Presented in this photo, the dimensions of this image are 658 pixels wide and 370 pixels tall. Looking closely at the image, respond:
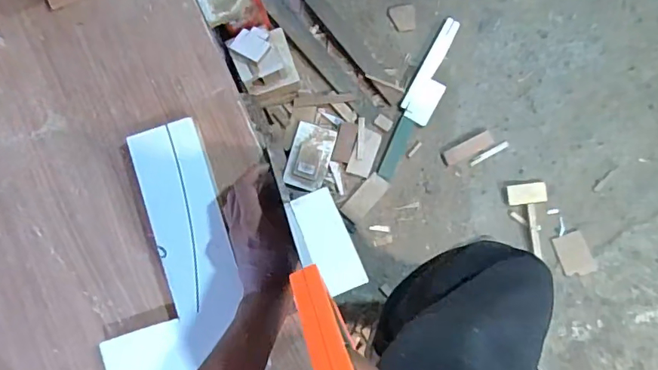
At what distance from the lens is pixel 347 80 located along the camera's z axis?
1277 millimetres

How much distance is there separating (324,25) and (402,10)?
206mm

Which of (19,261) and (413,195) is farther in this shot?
(413,195)

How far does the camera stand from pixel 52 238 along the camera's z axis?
0.56 metres

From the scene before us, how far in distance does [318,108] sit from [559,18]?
0.65 metres

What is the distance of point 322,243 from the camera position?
52.3 centimetres

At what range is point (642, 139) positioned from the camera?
4.053 feet

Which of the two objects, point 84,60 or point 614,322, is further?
point 614,322

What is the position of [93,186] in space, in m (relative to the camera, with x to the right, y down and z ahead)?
(-0.269, 0.001, 0.560)

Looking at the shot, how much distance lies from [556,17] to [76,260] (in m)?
1.21

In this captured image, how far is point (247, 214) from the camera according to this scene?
0.48 metres

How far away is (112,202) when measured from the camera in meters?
0.56

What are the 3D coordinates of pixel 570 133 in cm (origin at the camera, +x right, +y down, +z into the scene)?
(61.1, -13.1, 124.1)

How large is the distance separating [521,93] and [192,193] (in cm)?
99.6

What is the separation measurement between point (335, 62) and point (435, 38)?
263 millimetres

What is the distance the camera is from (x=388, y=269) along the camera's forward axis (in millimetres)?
1262

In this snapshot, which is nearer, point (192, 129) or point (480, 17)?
point (192, 129)

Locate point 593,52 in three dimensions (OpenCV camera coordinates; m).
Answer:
(0.668, -0.334, 1.239)

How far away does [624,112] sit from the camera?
4.084 feet

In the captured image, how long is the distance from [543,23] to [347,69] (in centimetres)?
50.9

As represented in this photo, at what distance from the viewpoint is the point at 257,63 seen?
1.13 meters
